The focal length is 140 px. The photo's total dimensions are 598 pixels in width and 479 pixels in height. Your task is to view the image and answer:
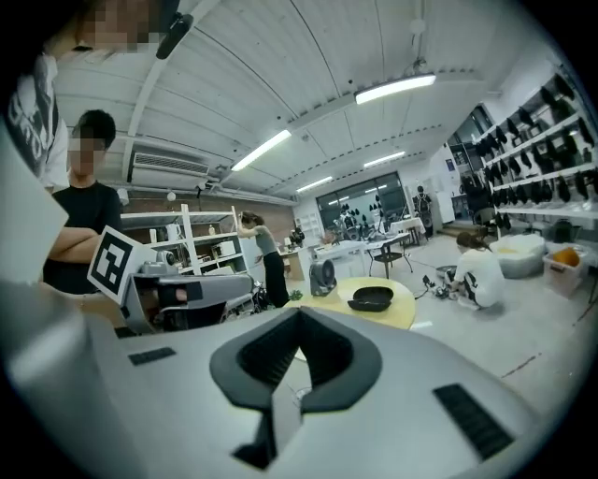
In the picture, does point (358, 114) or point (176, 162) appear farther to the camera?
point (358, 114)

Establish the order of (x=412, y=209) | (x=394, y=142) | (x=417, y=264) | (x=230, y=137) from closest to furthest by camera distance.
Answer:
(x=230, y=137) < (x=417, y=264) < (x=394, y=142) < (x=412, y=209)

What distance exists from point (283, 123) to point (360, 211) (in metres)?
3.61

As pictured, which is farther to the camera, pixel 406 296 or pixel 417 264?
pixel 417 264

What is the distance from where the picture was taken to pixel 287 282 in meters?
3.55

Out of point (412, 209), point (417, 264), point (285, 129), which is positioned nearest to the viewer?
point (285, 129)

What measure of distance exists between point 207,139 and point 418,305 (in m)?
3.67

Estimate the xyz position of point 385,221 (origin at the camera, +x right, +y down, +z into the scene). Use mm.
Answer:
(2907, -496, 4258)

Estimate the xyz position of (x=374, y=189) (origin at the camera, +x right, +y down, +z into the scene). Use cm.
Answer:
(252.8, -155.8, 424.4)

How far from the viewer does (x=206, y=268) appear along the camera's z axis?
2248mm

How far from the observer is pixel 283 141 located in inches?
95.49

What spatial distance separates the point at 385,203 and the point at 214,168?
498.7 centimetres

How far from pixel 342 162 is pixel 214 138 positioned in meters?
3.06

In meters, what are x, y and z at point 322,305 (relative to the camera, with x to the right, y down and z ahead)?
(0.112, 0.321, 0.607)

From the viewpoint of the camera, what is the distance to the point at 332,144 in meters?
2.84

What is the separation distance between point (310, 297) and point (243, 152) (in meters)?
2.83

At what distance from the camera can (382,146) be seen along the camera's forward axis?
9.668 ft

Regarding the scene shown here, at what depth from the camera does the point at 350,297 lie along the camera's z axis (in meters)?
0.61

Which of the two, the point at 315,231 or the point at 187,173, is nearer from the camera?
the point at 187,173

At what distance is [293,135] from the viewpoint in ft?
7.54

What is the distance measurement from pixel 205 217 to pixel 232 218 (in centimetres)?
89.8

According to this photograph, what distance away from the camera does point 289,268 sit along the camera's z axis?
358.1cm

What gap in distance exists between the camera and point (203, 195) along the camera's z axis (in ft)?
9.26
